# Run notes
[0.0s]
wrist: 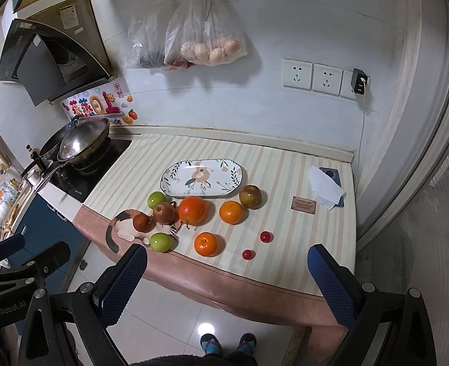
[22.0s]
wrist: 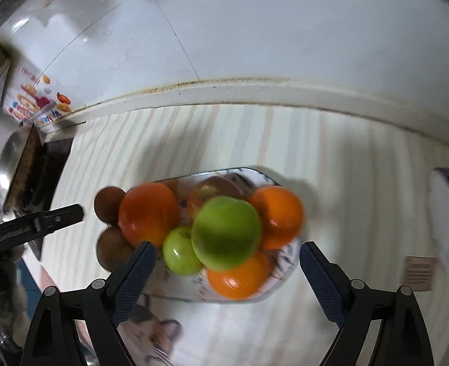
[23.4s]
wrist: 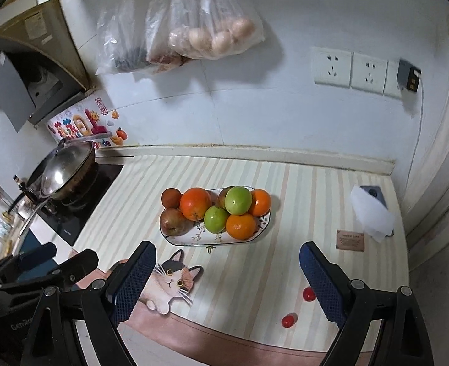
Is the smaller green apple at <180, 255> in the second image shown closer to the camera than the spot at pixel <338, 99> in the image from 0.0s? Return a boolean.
True
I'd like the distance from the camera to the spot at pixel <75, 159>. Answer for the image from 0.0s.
66.8 cm.
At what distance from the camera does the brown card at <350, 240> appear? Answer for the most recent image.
35.8 cm.
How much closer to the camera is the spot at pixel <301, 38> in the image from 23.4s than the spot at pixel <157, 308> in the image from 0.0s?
72.9 cm.
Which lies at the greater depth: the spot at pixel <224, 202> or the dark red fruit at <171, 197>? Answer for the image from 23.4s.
The dark red fruit at <171, 197>.
